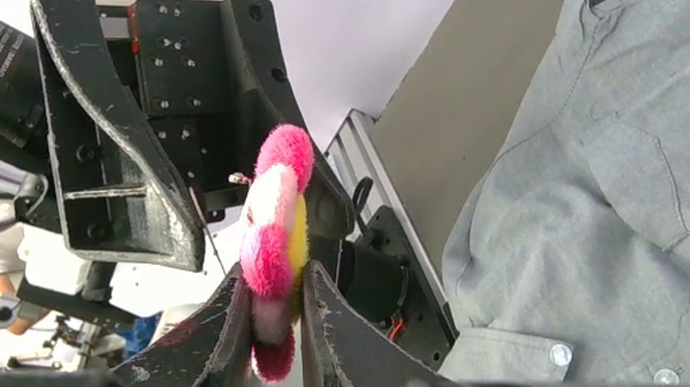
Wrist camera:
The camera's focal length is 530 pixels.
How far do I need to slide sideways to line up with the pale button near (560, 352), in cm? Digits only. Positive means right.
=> 15.5
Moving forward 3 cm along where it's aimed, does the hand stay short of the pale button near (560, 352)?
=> yes
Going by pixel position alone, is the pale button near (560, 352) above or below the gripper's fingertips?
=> below
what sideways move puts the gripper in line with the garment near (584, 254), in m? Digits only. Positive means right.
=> 0.173
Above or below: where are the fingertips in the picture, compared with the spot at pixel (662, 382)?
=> above
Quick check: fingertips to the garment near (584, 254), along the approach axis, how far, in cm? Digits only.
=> 9.0
